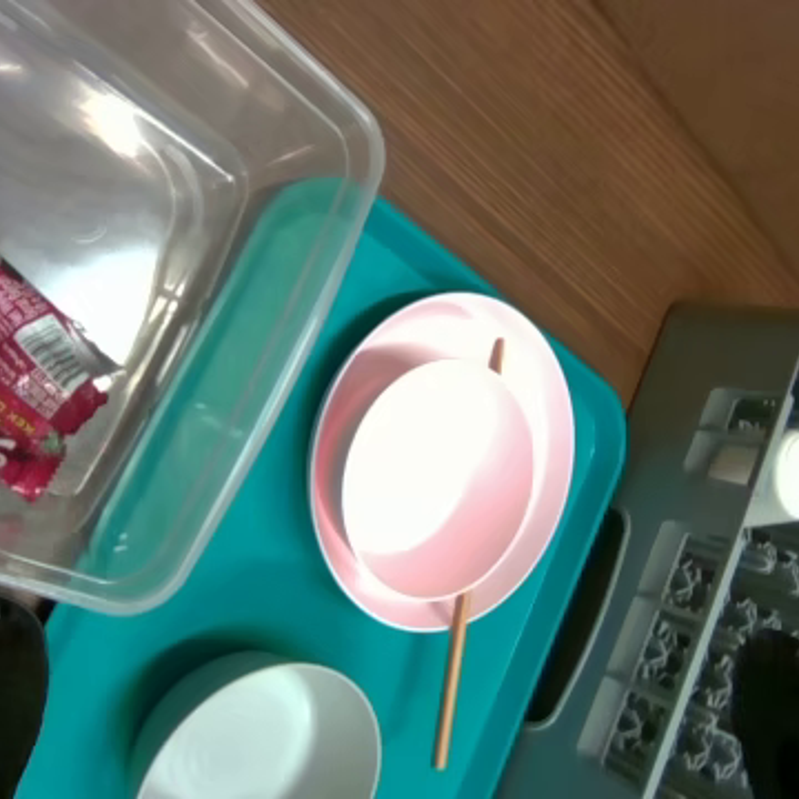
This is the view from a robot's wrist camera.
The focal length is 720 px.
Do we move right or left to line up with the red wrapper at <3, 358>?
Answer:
Left.
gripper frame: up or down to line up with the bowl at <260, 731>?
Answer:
To aim directly at the bowl at <260, 731>, the end effector must shift, in its own frame, down.
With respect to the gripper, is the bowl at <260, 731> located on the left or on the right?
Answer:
Left for the bowl at <260, 731>.
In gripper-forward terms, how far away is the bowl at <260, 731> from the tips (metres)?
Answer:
Looks like 0.18 metres.
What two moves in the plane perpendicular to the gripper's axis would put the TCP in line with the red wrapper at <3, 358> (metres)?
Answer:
Go 0.14 metres to the left and 0.03 metres down.
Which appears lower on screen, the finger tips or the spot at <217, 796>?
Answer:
The spot at <217, 796> is lower in the picture.
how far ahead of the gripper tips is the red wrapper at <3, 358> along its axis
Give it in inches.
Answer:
I'd say 7 inches.
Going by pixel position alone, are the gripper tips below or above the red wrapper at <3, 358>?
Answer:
In the picture, the gripper tips are below the red wrapper at <3, 358>.
